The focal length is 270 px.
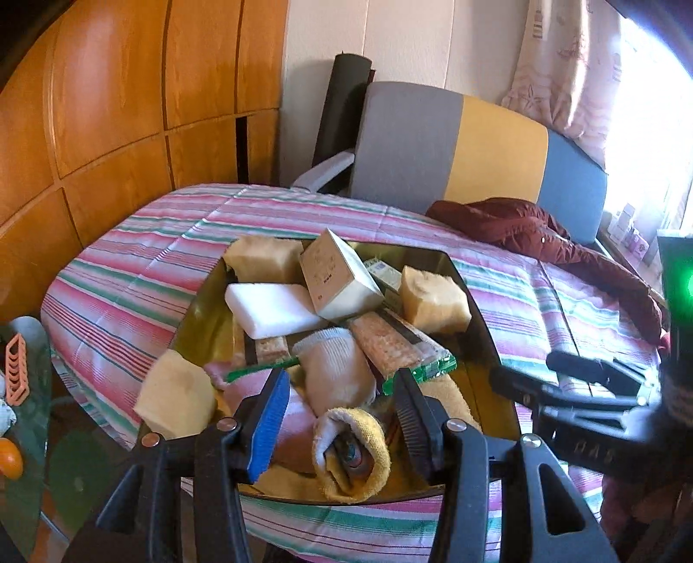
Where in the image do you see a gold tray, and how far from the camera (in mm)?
[477,319], 236 mm

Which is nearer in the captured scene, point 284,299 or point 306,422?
point 306,422

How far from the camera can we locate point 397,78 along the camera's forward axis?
854 mm

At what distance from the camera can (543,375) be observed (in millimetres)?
242

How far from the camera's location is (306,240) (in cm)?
30.7

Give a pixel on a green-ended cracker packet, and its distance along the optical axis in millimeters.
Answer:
[399, 347], 192 millimeters

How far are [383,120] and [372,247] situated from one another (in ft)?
2.672

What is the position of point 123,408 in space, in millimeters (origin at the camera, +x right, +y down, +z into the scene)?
(-211, 102, 179)

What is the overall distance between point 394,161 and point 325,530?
1051 millimetres

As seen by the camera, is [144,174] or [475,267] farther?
[144,174]

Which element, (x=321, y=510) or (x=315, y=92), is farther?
(x=315, y=92)

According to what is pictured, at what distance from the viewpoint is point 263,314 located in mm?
211

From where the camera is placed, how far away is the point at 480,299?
0.332 m

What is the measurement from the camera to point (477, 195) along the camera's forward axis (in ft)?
2.791

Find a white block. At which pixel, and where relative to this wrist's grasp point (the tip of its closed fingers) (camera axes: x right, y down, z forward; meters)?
[273, 309], offset (-0.057, -0.029, 0.092)

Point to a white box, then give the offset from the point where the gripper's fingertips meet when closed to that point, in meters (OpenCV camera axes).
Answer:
(338,276), offset (-0.002, -0.059, 0.114)

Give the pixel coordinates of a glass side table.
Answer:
(37,412)

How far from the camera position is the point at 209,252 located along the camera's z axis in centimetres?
36.7

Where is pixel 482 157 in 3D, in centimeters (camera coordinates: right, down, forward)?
(52.4, -53.7, 77.4)

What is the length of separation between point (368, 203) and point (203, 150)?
696mm

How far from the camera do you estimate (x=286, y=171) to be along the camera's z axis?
1317mm

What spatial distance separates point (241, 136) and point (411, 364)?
1.155 meters

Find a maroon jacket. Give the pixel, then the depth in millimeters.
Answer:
[542, 233], 403 millimeters
